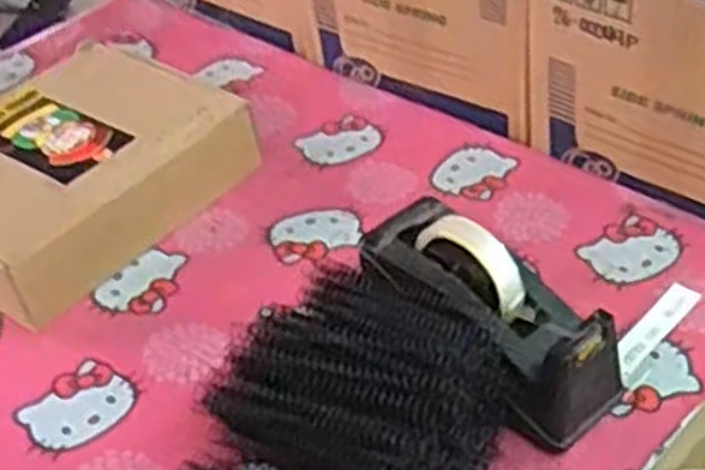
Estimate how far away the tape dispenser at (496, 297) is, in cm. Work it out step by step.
Opposite edges: (406, 206), (601, 419)
True size ≈ 20.7 cm
Apparent size = √((601 − 406)² + (419 − 206)²) = 289 px
Focal length ≈ 1020 px
Distance from the camera = focal length × true size / apparent size = 1020 × 20.7 / 289 = 73.1 cm
